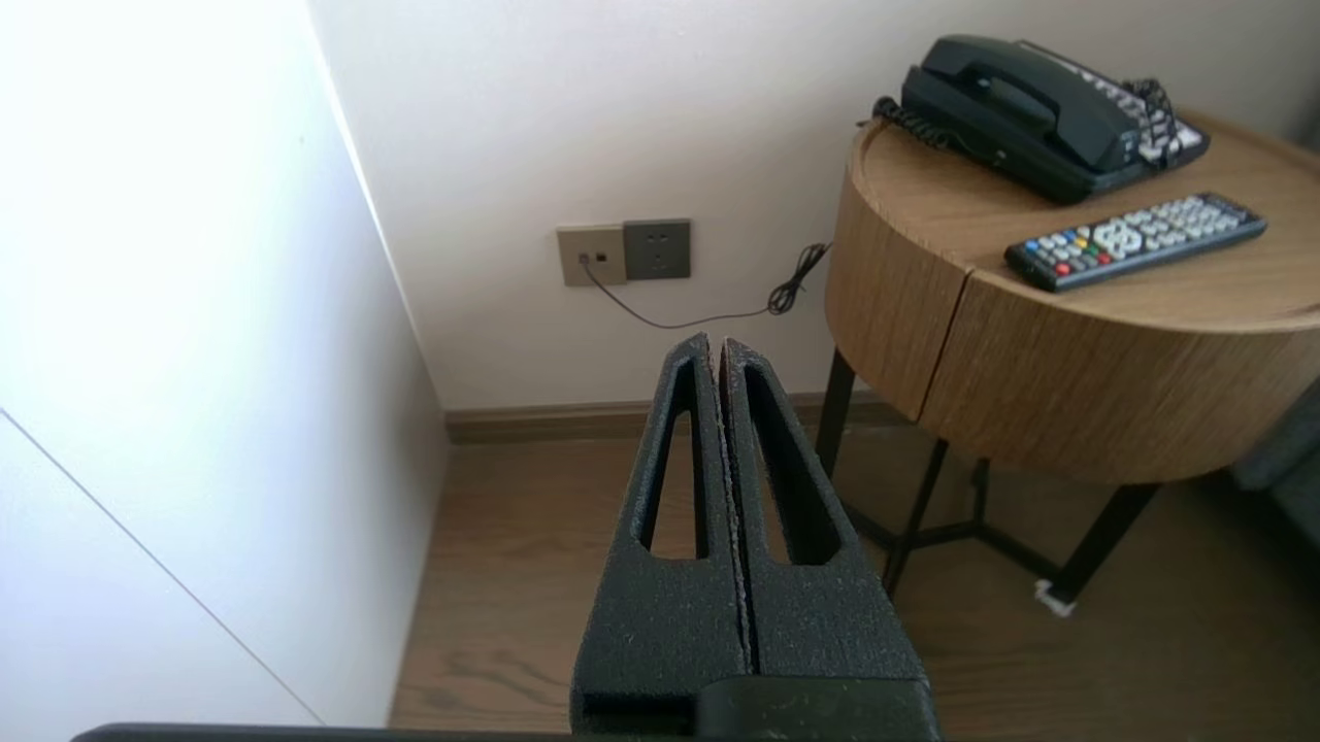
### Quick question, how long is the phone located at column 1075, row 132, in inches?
Roughly 9.0 in at its longest.

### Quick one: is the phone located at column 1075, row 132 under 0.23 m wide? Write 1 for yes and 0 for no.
1

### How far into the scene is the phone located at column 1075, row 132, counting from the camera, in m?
That's 0.506 m.

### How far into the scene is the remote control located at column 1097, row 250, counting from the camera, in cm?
Maybe 45.1 cm.

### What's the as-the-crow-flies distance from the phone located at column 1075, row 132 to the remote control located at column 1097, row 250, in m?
They're about 0.117 m apart.

